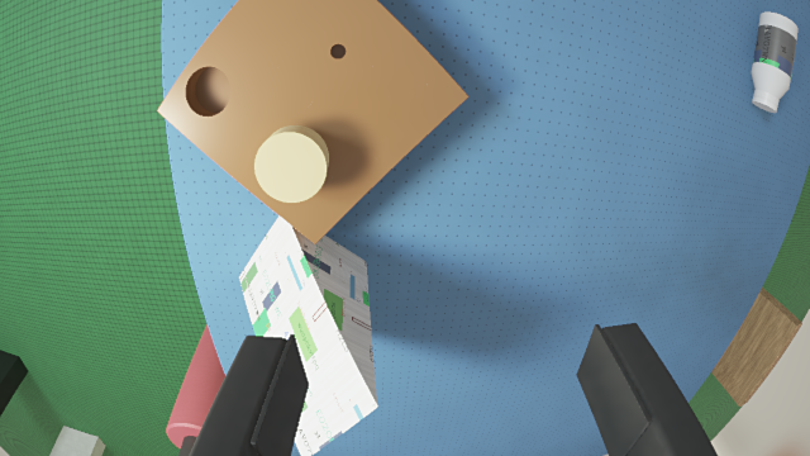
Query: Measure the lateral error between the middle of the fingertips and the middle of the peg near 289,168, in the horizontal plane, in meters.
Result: 0.06
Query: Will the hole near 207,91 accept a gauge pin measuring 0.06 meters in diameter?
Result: nope
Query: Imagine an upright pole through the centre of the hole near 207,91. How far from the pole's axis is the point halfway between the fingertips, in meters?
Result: 0.12
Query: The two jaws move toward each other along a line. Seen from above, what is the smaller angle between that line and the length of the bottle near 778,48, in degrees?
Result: 78
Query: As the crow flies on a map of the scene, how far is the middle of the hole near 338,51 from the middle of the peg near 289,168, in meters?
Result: 0.06
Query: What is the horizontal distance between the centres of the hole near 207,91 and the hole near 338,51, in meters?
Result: 0.08
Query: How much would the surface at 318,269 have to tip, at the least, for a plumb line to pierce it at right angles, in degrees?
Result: 89
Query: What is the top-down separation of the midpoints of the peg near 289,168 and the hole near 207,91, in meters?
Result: 0.07
